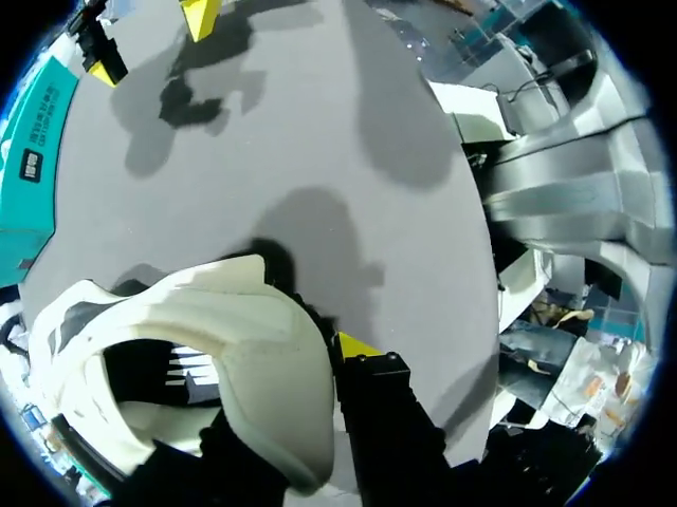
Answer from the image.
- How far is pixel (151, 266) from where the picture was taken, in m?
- 0.183 m
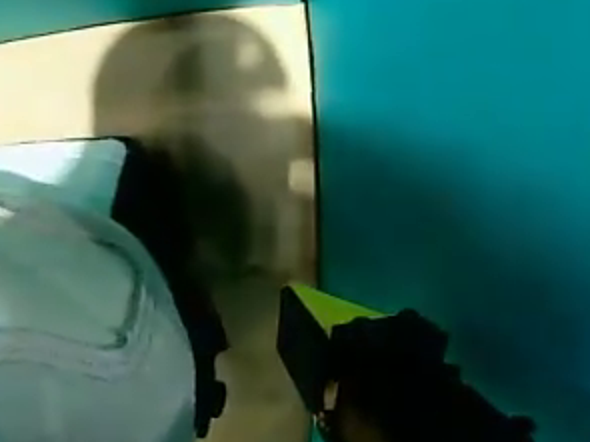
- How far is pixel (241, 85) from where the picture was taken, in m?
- 0.142 m
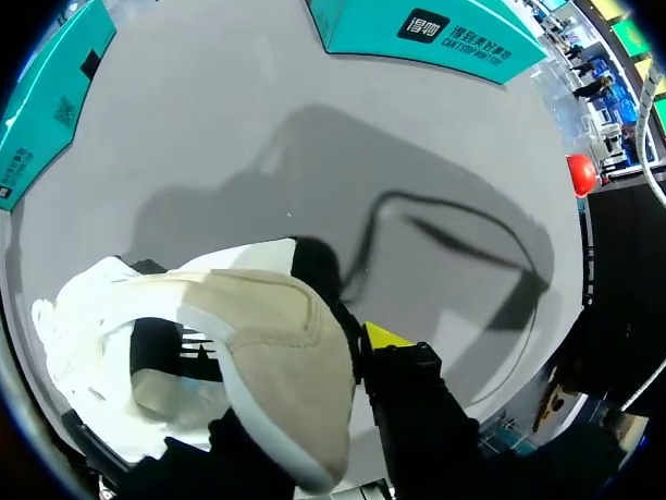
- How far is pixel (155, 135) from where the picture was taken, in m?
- 0.172 m
